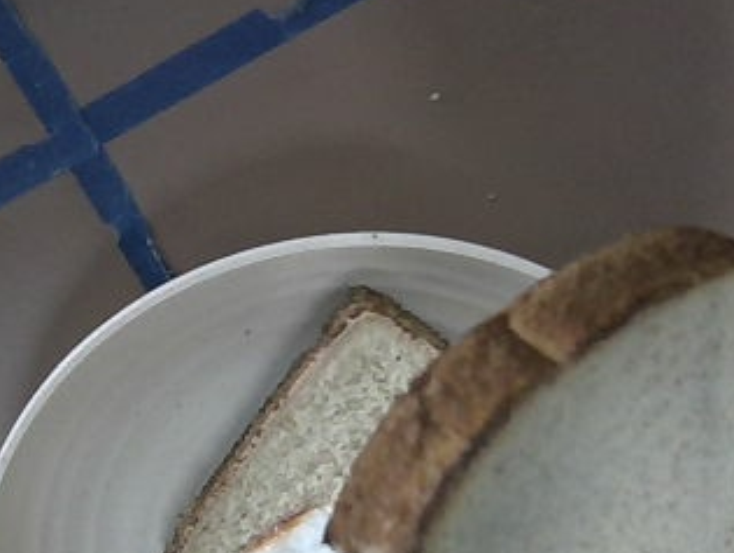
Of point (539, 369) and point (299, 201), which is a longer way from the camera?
That's point (299, 201).

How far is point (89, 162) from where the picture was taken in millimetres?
Roughly 261 mm from the viewpoint.

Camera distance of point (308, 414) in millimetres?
263 mm, roughly.

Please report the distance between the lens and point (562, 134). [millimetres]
Estimated at 269 mm.

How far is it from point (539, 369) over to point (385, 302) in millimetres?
118 mm or so.

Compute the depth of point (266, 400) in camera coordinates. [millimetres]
Close to 274 mm.

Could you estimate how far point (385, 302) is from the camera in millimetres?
Estimated at 261 mm.

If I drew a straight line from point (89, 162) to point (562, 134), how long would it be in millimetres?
Best guess: 116 mm.

